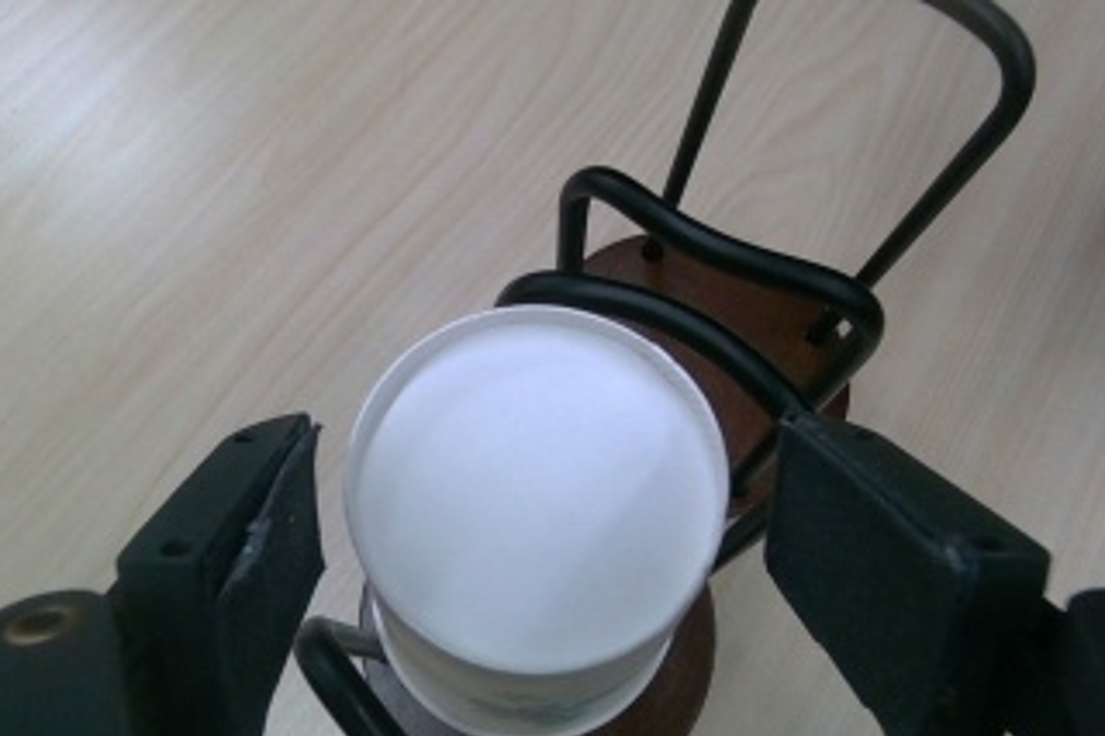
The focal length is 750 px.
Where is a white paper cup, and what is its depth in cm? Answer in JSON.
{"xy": [536, 468], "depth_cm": 9.0}
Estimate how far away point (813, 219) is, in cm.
28.8
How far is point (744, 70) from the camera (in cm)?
31.7
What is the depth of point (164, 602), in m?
0.068
